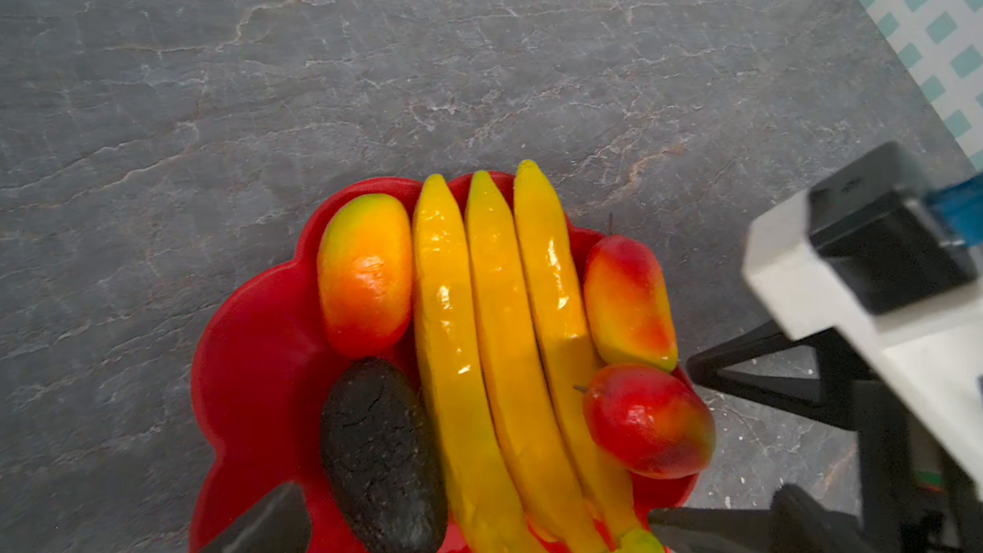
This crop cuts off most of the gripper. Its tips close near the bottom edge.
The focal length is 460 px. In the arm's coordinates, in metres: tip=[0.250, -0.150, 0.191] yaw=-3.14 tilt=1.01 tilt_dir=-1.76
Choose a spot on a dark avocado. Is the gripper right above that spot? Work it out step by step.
Dark avocado: at (377, 429)
Spot straight below the gripper: (435, 526)
Error right in the image ≈ -0.032 m
Error up in the image ≈ 0.037 m
Image right, in the arm's axes = (cos(yaw), sin(yaw)) = (cos(-3.14), sin(-3.14)) = (-1.000, -0.002)
Image up, in the arm's axes = (-sin(yaw), cos(yaw)) = (0.002, -1.000)
Move = error right × image right + error up × image up = -0.032 × (-1.000, -0.002) + 0.037 × (0.002, -1.000) = (0.032, -0.037) m
Target = tip + move = (0.250, -0.150) + (0.032, -0.037) = (0.282, -0.187) m
Distance to move = √(0.032² + (-0.037)²) = 0.049 m
Lined up (within 0.02 m)? 0.049 ≥ 0.02, so no
